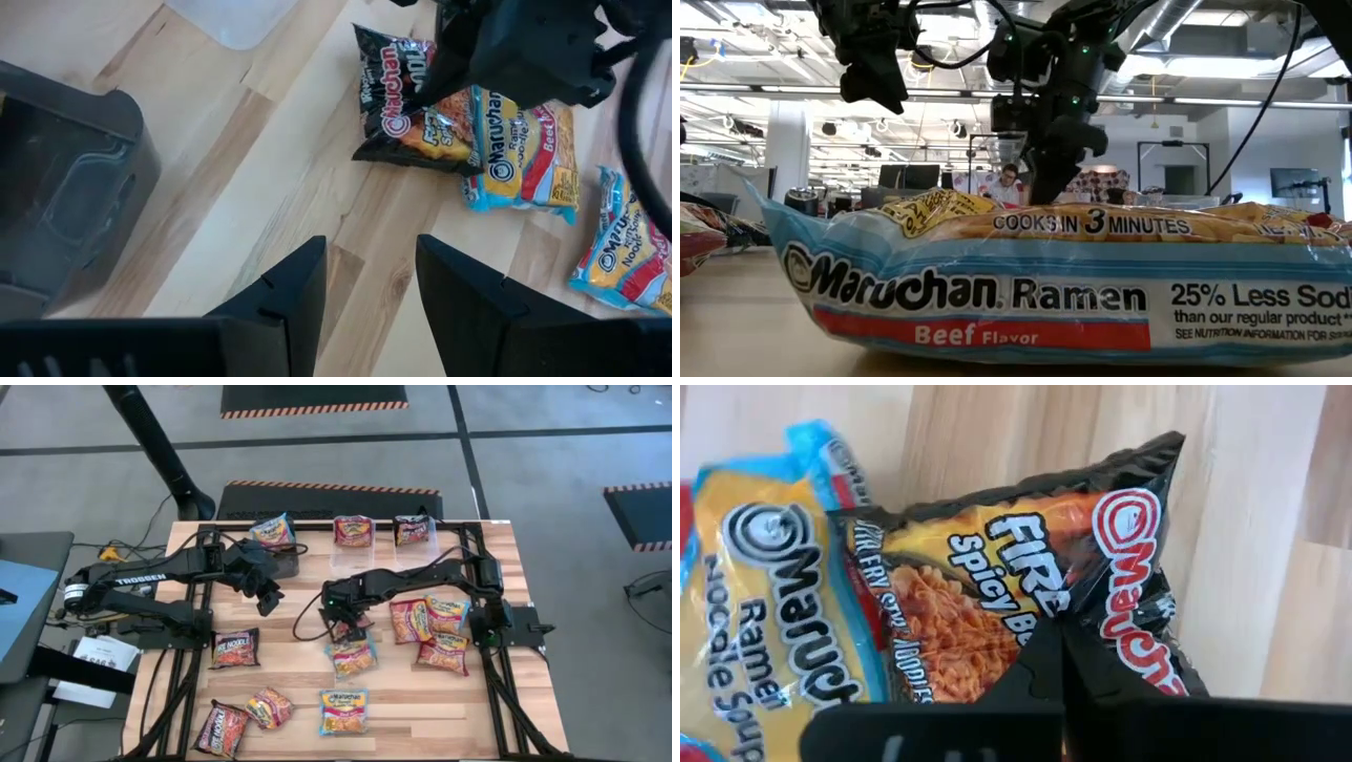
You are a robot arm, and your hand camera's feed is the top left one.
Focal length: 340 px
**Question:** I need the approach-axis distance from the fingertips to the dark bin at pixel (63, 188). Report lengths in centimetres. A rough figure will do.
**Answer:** ~13 cm.

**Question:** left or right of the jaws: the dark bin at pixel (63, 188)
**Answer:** Left.

